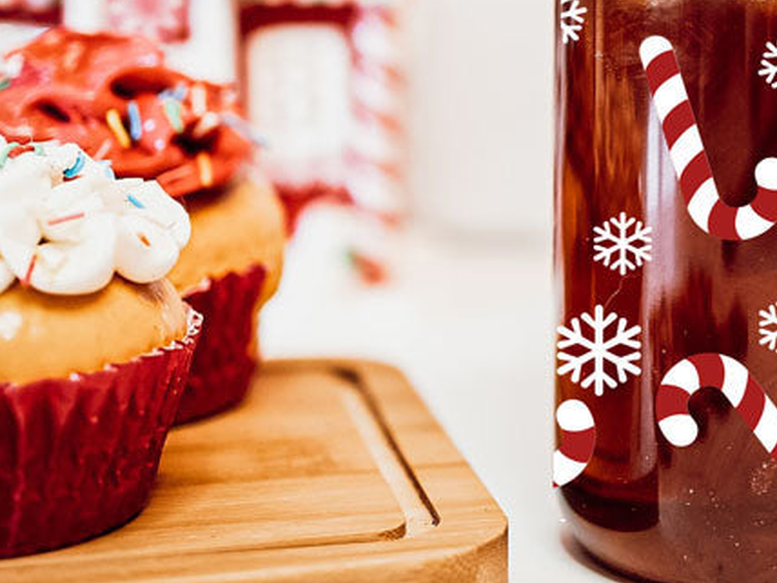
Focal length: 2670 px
depth order the spot at pixel (x=378, y=95) vs the spot at pixel (x=641, y=400) - farther	the spot at pixel (x=378, y=95)
the cupcake with red frosting at pixel (x=155, y=153) camera distance	49.0 cm
the spot at pixel (x=696, y=35) camera range	43.7 cm
Euclidean the spot at pixel (x=696, y=35)–the cupcake with red frosting at pixel (x=155, y=153)	11.7 cm
the spot at pixel (x=761, y=37) depth value	43.5 cm
